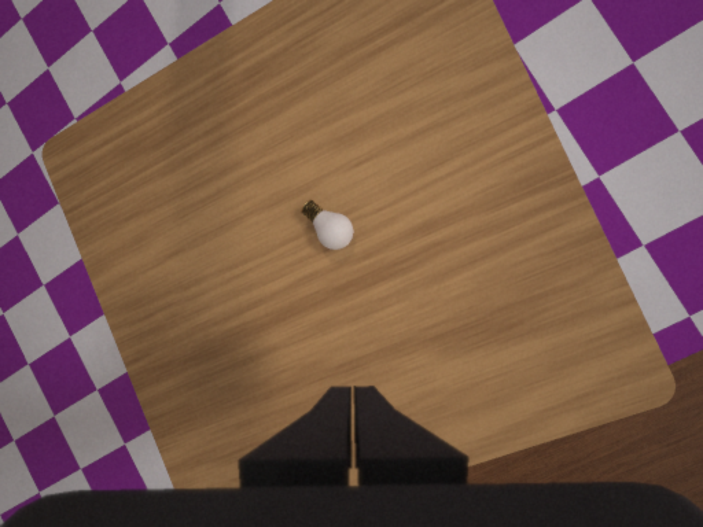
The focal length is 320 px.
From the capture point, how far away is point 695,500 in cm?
87.1

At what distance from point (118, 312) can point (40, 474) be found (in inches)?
7.61

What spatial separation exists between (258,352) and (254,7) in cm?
29.6

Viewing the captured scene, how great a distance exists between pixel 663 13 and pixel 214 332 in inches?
16.55

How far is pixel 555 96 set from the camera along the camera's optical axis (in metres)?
0.234

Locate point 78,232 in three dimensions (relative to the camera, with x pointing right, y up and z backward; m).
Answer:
(-0.261, 0.030, -0.302)

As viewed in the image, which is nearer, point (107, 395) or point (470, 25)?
point (470, 25)

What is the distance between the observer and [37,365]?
31.6cm

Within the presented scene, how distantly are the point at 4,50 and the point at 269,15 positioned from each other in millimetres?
279

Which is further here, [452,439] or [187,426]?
[187,426]

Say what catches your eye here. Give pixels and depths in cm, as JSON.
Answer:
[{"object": "bulb", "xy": [328, 225], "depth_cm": 23.3}]

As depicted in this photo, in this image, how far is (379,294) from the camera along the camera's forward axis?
25.7 centimetres

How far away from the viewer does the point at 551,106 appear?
235mm

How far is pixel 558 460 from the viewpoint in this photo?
0.926m

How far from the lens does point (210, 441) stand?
28.4 cm

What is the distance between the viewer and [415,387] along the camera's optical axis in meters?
0.254

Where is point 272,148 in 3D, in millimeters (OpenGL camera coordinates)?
(-67, 98, -268)

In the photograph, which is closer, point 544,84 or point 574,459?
point 544,84
